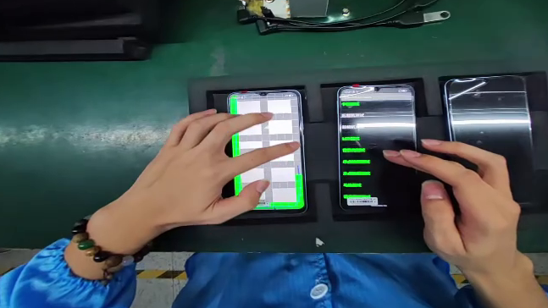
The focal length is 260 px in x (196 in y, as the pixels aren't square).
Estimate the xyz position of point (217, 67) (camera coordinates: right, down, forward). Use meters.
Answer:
(-0.066, -0.134, 0.294)

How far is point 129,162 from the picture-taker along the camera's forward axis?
1.072 ft

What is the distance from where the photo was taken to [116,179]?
1.099 ft

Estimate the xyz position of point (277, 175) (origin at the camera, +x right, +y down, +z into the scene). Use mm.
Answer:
(4, 28, 282)

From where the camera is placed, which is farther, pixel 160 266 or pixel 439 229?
pixel 160 266

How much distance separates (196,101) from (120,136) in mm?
122

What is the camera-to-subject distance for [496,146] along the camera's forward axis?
0.257 m

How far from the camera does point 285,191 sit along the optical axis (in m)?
0.283

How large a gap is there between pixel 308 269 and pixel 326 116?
0.777 ft

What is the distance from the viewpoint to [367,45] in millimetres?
272

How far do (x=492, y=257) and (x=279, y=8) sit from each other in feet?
1.202

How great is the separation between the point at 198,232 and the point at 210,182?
104mm

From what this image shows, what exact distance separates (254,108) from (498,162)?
22.2 centimetres

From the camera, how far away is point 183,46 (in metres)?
0.295

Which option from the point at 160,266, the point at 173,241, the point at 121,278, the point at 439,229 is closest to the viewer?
the point at 439,229

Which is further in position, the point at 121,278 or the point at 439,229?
the point at 121,278

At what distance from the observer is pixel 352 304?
0.877ft

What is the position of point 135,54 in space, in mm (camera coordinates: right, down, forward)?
(-157, -151, 290)

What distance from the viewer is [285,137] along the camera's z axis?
27.6cm

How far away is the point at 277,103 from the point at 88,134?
0.774ft

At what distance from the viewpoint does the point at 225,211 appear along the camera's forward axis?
24.0 cm

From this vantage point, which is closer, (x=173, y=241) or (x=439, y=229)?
(x=439, y=229)

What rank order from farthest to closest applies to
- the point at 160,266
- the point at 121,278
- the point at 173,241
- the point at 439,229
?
1. the point at 160,266
2. the point at 173,241
3. the point at 121,278
4. the point at 439,229
